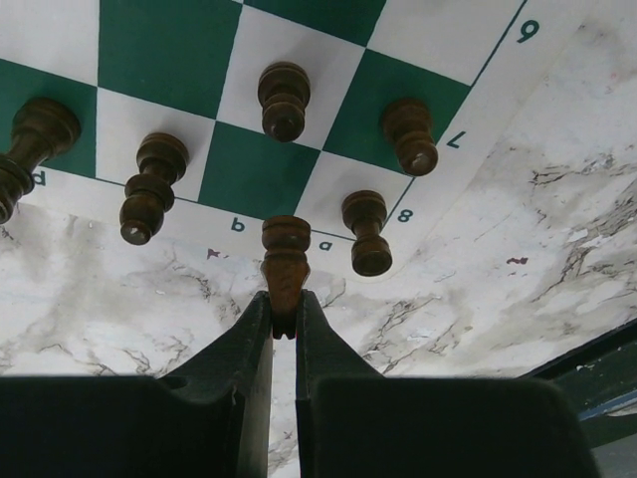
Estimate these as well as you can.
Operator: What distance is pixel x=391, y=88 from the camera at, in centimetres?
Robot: 13.7 cm.
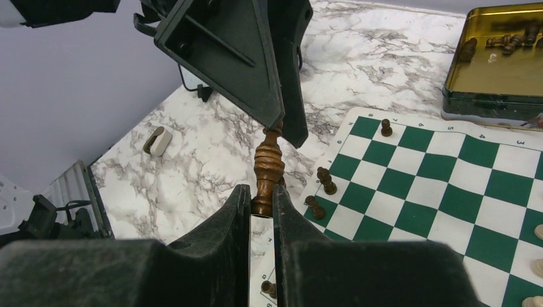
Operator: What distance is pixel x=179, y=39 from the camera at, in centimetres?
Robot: 16.0 cm.
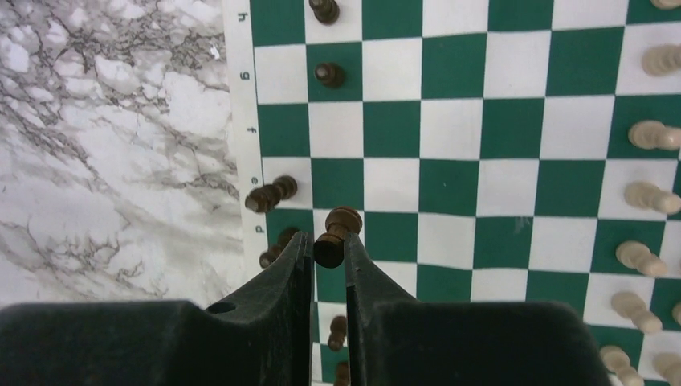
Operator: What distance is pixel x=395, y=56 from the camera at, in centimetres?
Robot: 21.8 cm.
